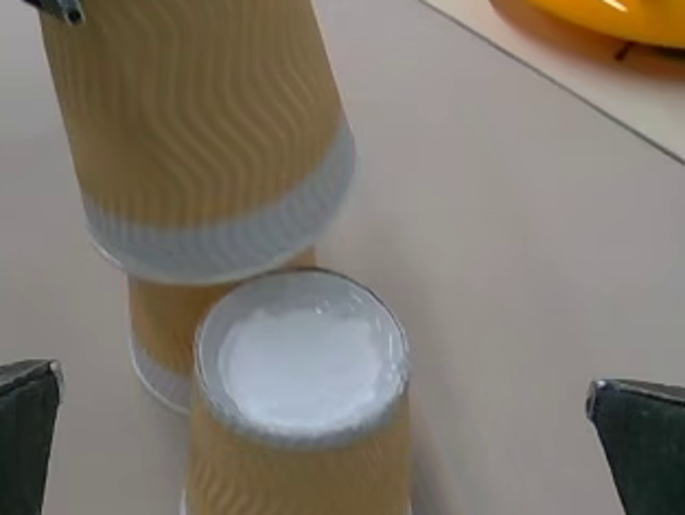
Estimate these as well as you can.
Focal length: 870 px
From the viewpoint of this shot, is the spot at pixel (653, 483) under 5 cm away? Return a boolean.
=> false
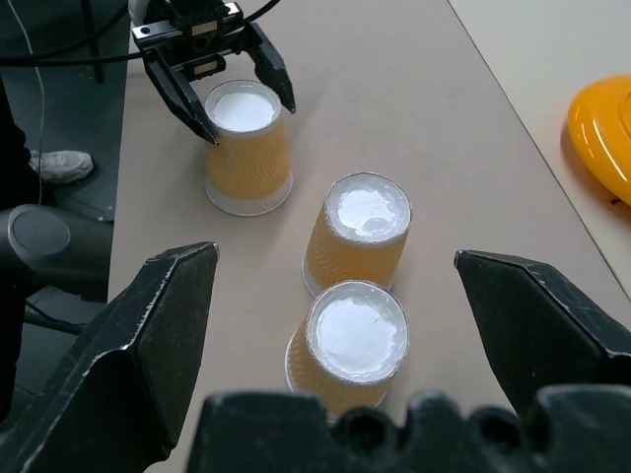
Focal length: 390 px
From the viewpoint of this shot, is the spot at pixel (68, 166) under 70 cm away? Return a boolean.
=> false
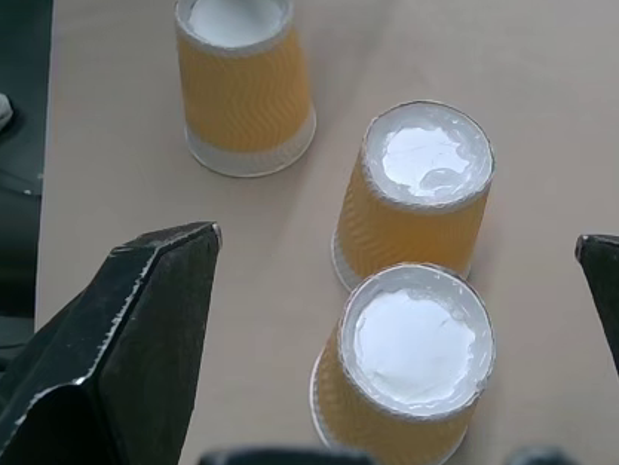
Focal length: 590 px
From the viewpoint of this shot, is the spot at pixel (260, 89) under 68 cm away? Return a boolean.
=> true
